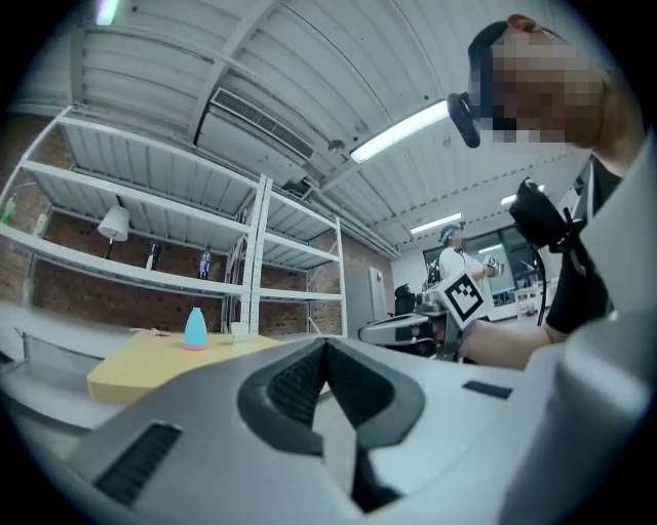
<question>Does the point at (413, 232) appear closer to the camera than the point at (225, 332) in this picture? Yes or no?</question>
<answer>No</answer>
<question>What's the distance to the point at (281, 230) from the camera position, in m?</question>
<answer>1.85 m</answer>
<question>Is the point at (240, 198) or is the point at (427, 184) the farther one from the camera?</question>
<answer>The point at (427, 184)</answer>
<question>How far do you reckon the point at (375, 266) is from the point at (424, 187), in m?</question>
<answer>2.20 m</answer>
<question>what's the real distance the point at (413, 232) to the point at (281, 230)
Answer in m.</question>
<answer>2.87 m</answer>
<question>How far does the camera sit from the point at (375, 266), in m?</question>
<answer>3.96 m</answer>
